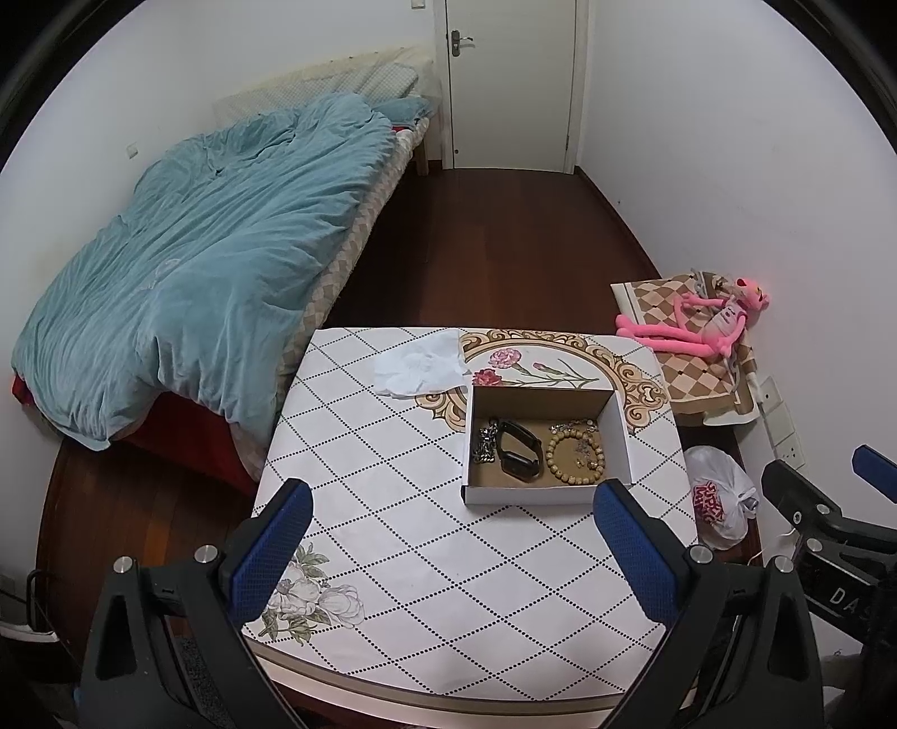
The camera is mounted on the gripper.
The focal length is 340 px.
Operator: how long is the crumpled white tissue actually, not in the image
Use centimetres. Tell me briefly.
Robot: About 13.0 centimetres, I think.
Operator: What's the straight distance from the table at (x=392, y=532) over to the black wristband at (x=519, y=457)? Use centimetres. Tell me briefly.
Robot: About 16.4 centimetres, straight-line.
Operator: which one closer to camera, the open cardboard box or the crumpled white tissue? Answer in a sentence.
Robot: The open cardboard box is closer to the camera.
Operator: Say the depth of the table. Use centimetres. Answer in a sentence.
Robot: It's about 35.2 centimetres away.
